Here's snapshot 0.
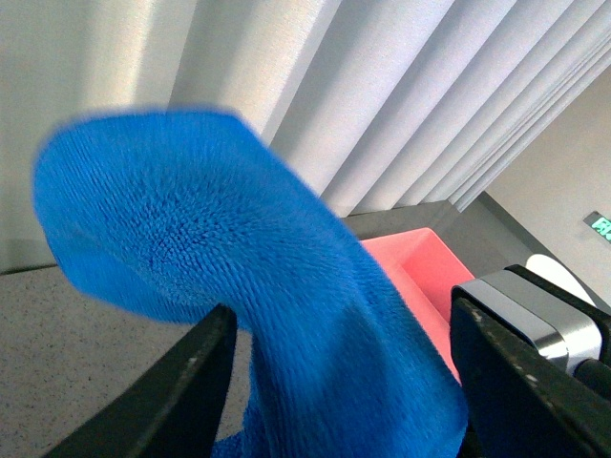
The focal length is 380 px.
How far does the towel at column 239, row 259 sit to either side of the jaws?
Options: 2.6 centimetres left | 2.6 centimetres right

2.6 centimetres left

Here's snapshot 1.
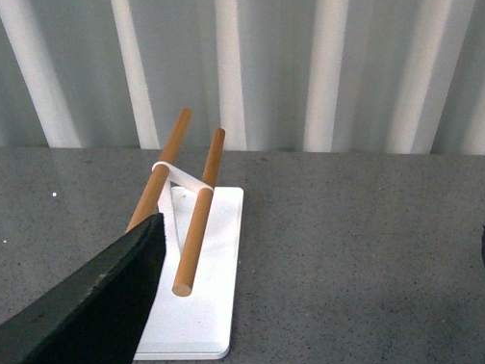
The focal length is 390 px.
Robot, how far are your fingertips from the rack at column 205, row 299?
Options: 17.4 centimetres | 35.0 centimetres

35.0 centimetres

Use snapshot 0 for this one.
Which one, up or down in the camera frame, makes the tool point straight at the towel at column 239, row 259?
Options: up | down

up

